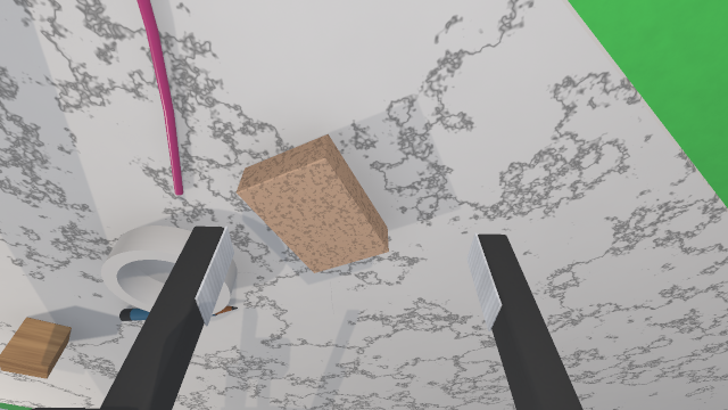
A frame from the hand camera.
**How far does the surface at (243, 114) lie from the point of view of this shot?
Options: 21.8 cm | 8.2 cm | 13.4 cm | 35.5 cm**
21.8 cm

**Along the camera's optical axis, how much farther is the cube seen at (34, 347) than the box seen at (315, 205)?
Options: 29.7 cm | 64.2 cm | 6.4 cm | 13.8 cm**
13.8 cm

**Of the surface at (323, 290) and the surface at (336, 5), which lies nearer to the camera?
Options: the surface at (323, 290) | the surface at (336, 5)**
the surface at (336, 5)

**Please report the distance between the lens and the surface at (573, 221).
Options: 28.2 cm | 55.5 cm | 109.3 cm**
28.2 cm

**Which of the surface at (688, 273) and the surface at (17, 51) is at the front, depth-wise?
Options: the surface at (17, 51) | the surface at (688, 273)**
the surface at (17, 51)

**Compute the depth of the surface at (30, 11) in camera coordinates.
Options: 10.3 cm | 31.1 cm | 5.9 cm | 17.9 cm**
17.9 cm

